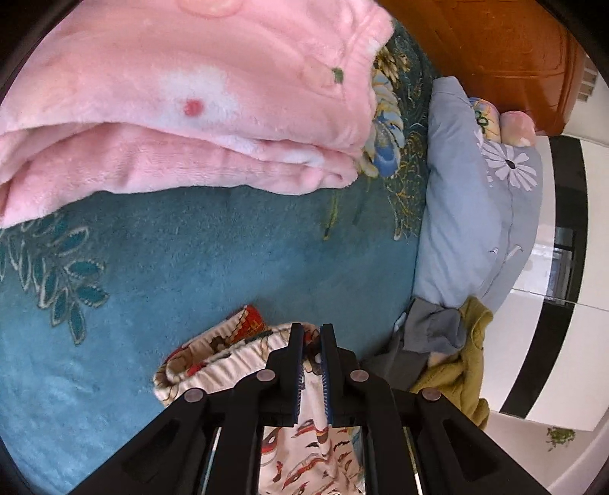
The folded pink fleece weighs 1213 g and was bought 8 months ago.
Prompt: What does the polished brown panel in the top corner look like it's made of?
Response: It looks like it's made of varnished wood.

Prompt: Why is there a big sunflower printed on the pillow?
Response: It's a white daisy, not a sunflower.

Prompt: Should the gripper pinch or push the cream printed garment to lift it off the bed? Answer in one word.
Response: Pinch

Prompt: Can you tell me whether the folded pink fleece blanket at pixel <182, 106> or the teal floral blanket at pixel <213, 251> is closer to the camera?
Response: the folded pink fleece blanket

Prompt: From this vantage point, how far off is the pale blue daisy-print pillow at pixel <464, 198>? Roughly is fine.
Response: roughly 34 centimeters

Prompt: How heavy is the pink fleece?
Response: The pink fleece weighs 1213 g.

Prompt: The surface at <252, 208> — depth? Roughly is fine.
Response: roughly 17 centimeters

